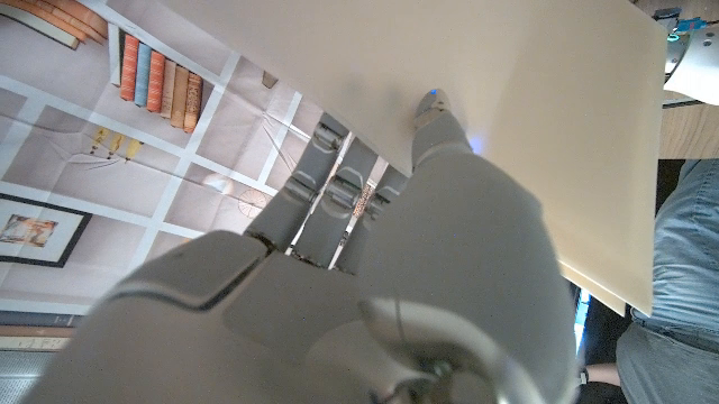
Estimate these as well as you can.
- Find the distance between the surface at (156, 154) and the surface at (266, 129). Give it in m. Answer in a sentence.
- The direct distance between the surface at (156, 154) and the surface at (266, 129) works out to 0.215 metres.
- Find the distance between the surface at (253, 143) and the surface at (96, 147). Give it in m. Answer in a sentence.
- The direct distance between the surface at (253, 143) and the surface at (96, 147) works out to 0.255 metres.
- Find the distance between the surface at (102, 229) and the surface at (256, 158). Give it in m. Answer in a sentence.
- The direct distance between the surface at (102, 229) and the surface at (256, 158) works out to 0.292 metres.
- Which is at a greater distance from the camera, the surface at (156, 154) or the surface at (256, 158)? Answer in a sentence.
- Of the surface at (156, 154) and the surface at (256, 158), the one farther from the camera is the surface at (256, 158).
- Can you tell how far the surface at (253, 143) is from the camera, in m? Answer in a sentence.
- The camera sees the surface at (253, 143) at a depth of 0.575 metres.
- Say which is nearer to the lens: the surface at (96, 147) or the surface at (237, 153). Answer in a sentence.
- The nearer to the camera, of the surface at (96, 147) and the surface at (237, 153), is the surface at (96, 147).
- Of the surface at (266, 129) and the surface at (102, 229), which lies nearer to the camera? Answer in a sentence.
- In this photo, of the surface at (266, 129) and the surface at (102, 229), the one closer to the camera is the surface at (102, 229).
